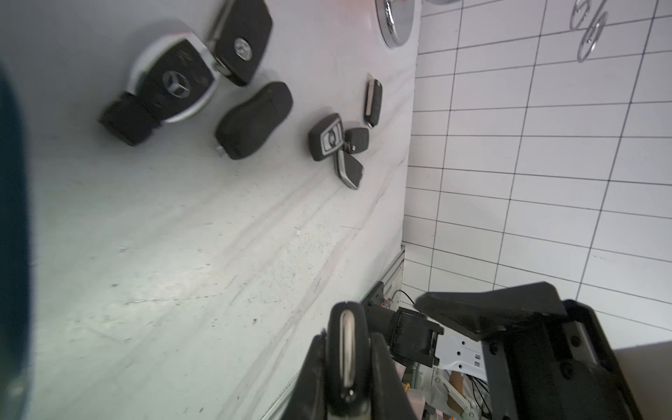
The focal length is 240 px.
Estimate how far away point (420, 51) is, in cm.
63.0
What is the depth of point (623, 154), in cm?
48.2
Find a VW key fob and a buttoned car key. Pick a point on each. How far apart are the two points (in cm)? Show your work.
VW key fob: pixel (243, 25), depth ≈ 16.6 cm
Buttoned car key: pixel (325, 134), depth ≈ 26.9 cm
Difference in the image plane ≈ 6.4 cm
Depth difference = 26.9 - 16.6 = 10.3 cm
Distance = √(difference in the image plane² + depth difference²) = √(6.4² + 10.3²) = 12.1 cm
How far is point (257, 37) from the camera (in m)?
0.178
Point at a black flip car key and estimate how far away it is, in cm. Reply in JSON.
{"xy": [374, 91], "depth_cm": 37.8}
